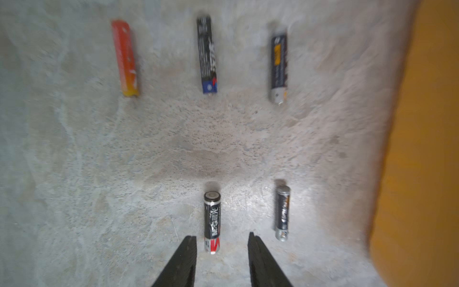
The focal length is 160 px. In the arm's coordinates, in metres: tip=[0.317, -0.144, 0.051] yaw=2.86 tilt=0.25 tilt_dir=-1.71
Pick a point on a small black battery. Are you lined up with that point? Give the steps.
Small black battery: pixel (212, 210)
Spot straight below the gripper: (225, 203)
Error right in the picture ≈ -0.009 m
Error up in the picture ≈ 0.000 m
Picture right, in the arm's axes = (cos(yaw), sin(yaw)) = (cos(2.86), sin(2.86)) = (-0.961, 0.278)
Picture up, in the arm's axes = (-sin(yaw), cos(yaw)) = (-0.278, -0.961)
Move = error right × picture right + error up × picture up = -0.009 × (-0.961, 0.278) + 0.000 × (-0.278, -0.961) = (0.009, -0.003) m
Target = tip + move = (0.317, -0.144) + (0.009, -0.003) = (0.326, -0.147) m
Length of the move = √(0.009² + (-0.003)²) = 0.009 m
Lined up (within 0.02 m)? 0.009 < 0.02, so yes
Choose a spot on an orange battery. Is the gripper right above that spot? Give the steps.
Orange battery: pixel (120, 27)
Spot straight below the gripper: (225, 203)
Error right in the picture ≈ -0.067 m
Error up in the picture ≈ 0.118 m
Picture right, in the arm's axes = (cos(yaw), sin(yaw)) = (cos(2.86), sin(2.86)) = (-0.961, 0.278)
Picture up, in the arm's axes = (-sin(yaw), cos(yaw)) = (-0.278, -0.961)
Move = error right × picture right + error up × picture up = -0.067 × (-0.961, 0.278) + 0.118 × (-0.278, -0.961) = (0.032, -0.132) m
Target = tip + move = (0.317, -0.144) + (0.032, -0.132) = (0.349, -0.276) m
Length of the move = √(0.032² + (-0.132)²) = 0.136 m
Lined up (within 0.02 m)? 0.136 ≥ 0.02, so no
